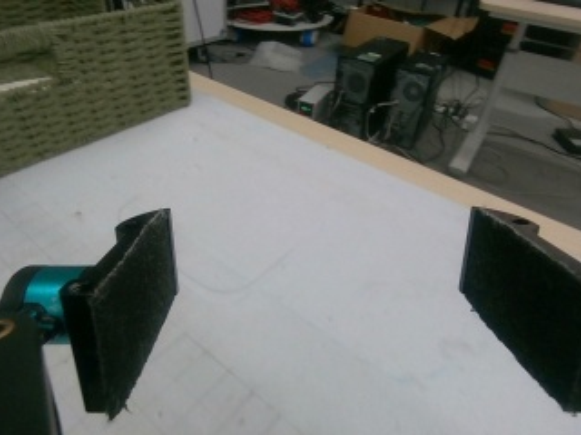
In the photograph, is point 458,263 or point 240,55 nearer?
point 458,263

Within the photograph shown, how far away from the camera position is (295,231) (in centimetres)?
33.6

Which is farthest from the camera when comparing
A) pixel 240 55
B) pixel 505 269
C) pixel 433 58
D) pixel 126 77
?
pixel 240 55

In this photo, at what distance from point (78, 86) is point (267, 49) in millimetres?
2472

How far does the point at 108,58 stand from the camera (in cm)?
39.2

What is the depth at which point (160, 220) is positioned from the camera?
95 mm

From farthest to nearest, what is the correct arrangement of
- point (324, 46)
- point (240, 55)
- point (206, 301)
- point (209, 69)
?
point (324, 46), point (240, 55), point (209, 69), point (206, 301)

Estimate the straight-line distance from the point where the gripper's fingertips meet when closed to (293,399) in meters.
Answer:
0.150

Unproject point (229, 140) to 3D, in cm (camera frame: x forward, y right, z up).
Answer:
(44.4, -6.9, 8.7)

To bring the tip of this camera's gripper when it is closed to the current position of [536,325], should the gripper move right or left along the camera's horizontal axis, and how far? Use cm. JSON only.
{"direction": "right", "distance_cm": 4.3}

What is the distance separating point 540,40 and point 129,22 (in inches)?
93.47

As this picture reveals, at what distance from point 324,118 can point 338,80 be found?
0.199m

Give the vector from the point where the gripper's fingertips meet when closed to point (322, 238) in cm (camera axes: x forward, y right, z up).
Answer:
(21.9, 2.1, -1.1)

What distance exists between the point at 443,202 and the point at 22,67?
0.583 meters

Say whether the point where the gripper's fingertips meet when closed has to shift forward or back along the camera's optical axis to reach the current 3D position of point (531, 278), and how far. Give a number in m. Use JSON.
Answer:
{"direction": "back", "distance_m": 0.033}

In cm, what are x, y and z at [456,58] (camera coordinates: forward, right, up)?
(254.6, 106.0, 101.7)

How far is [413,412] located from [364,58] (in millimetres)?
1581

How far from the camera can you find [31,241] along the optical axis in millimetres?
301

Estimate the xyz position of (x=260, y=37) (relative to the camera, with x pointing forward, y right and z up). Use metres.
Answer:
(2.914, -0.224, 1.342)

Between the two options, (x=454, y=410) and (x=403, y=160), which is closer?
(x=454, y=410)

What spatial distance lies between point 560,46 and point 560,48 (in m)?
0.018

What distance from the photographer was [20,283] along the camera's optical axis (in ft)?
0.239

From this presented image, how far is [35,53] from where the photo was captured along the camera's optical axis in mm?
562

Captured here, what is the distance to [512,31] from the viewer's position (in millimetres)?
2399

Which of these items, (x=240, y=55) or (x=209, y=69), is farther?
(x=240, y=55)

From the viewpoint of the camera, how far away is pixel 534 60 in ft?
5.126

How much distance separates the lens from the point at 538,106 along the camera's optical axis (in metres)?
2.330
